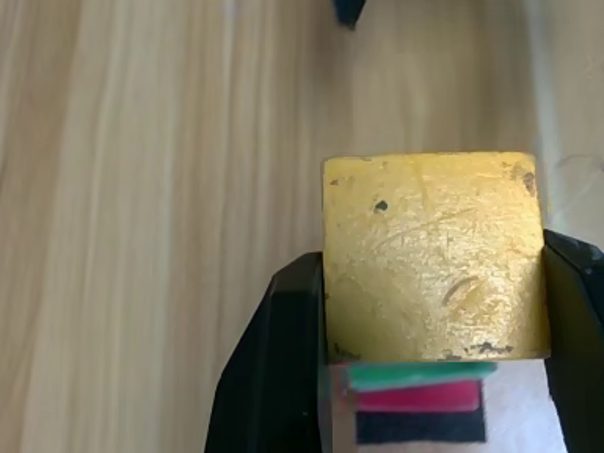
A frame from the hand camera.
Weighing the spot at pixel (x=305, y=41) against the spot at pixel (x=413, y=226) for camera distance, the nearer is the spot at pixel (x=413, y=226).
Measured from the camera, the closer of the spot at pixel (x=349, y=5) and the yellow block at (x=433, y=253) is the yellow block at (x=433, y=253).
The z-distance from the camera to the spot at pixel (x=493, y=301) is 11.1 centimeters.
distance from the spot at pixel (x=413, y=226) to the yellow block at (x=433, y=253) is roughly 0.6 centimeters
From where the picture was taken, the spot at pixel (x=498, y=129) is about 26.1 centimeters away.
